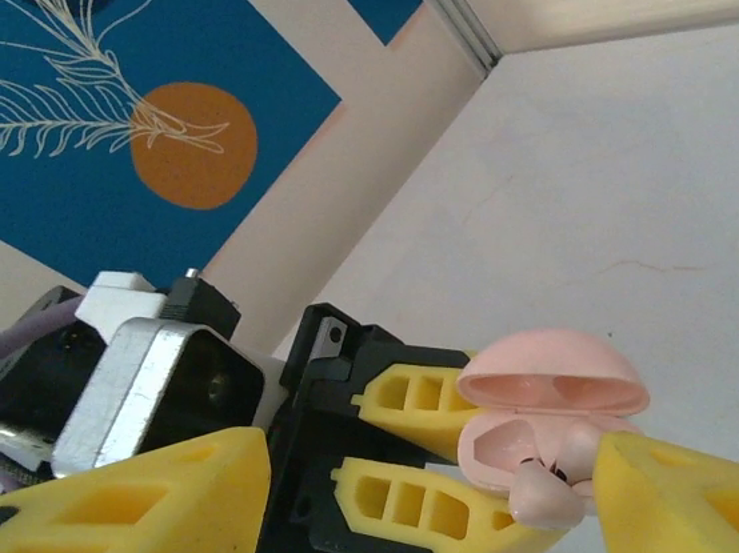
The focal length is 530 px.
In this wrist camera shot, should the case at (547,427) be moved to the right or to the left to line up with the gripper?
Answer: left
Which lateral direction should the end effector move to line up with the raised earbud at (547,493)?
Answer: right
